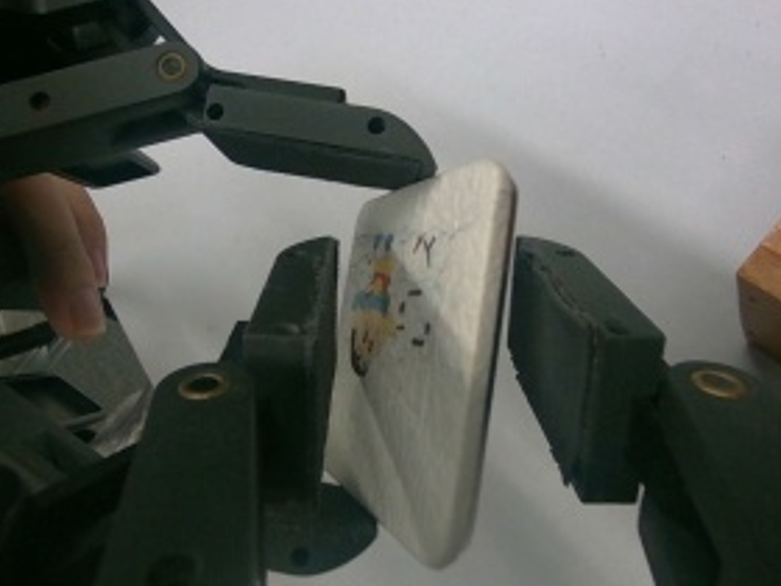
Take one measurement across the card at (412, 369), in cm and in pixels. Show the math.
Actual span ~ 5.0 cm
Opposite edges: (391, 532), (439, 175)
Span in pixels = sqrt((439 - 391)**2 + (532 - 175)**2) = 360 px
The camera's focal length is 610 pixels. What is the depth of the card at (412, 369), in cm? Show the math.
Distance = focal length * actual span / span in pixels = 610 * 5.0 / 360 = 8.5 cm
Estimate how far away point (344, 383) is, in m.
0.106
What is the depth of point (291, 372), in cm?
8.3
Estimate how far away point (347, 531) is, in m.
0.085
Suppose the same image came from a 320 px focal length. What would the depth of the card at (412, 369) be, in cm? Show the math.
Distance = focal length * actual span / span in pixels = 320 * 5.0 / 360 = 4.4 cm
